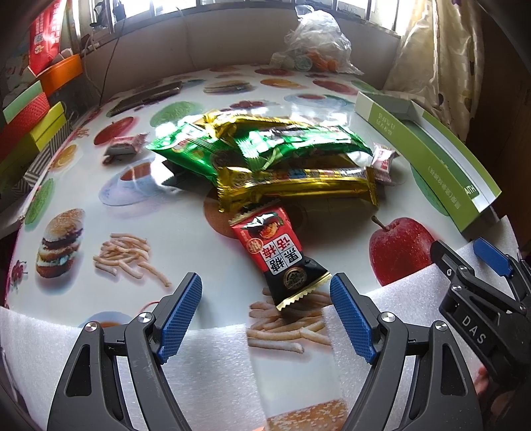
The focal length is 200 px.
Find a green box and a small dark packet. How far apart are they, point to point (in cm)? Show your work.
Green box: pixel (397, 120), depth: about 19.3 cm
Small dark packet: pixel (264, 231), depth: about 12.8 cm
Offset across the image: about 21.5 cm
Depth offset = 19.3 - 12.8 = 6.5 cm
Straight-line distance = sqrt(offset across the image^2 + depth offset^2) = sqrt(21.5^2 + 6.5^2) = 22.5 cm
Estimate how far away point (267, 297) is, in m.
0.119
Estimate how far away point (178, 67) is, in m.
0.428
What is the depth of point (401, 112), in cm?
28.0
